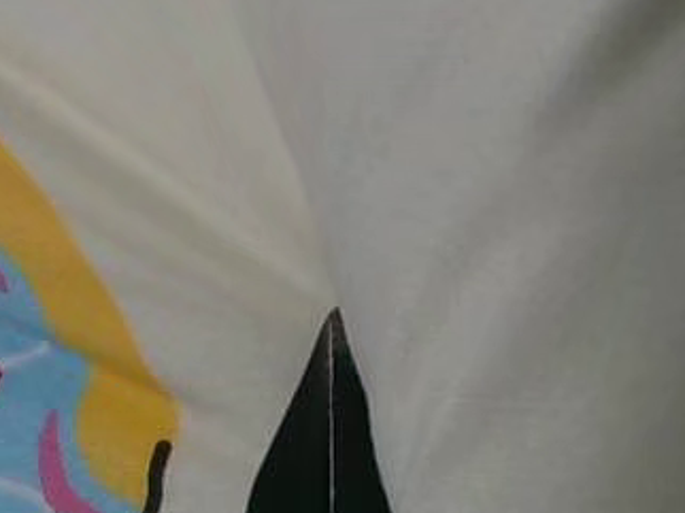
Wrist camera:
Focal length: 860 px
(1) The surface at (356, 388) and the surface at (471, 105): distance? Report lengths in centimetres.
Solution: 2.3
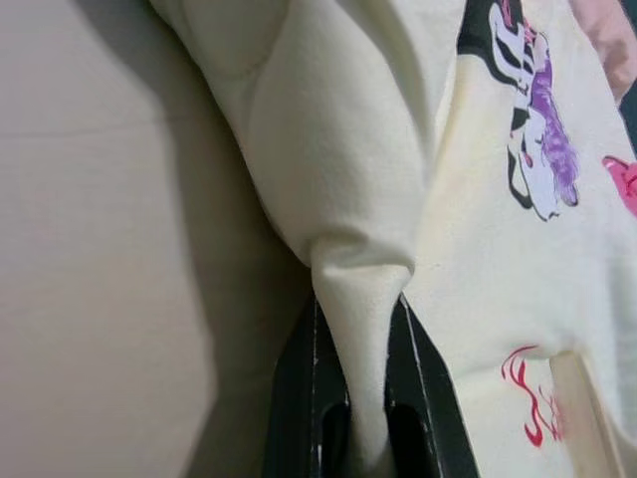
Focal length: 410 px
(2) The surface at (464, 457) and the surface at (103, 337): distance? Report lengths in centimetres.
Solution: 6.6
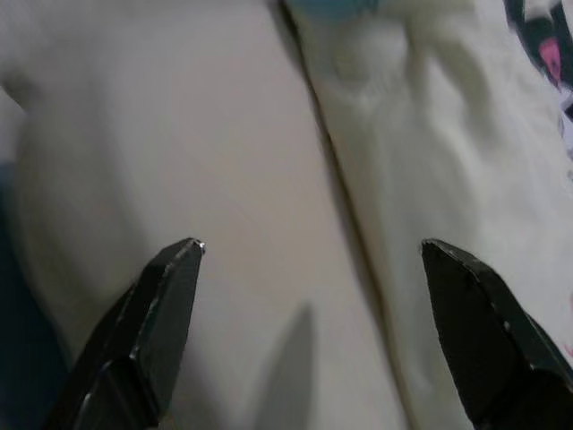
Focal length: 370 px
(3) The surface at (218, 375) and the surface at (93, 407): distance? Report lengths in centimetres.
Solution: 6.2
